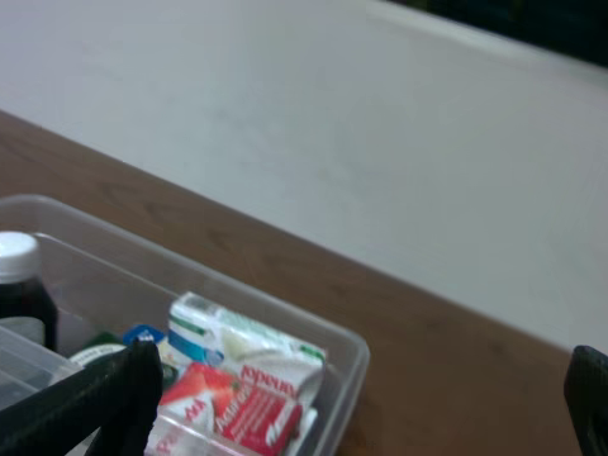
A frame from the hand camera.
[INFO] sideways alignment to the container near (114, 278) (cm; count left as positive): +21
[INFO] the bottle near (9, 299) lateral offset from the gripper axis (cm; positive means left): +22
[INFO] fingertip plane to the container near (114, 278) (cm): 22
[INFO] the bottle near (9, 299) ahead of fingertips along the approach axis (cm): 14
